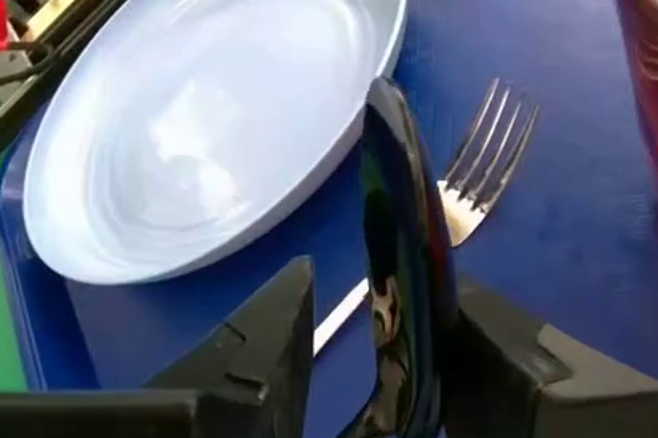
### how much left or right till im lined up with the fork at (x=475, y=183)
Right by 4.6 cm

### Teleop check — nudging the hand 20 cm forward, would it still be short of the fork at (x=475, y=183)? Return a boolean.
False

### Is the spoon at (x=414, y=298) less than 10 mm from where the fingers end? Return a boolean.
False

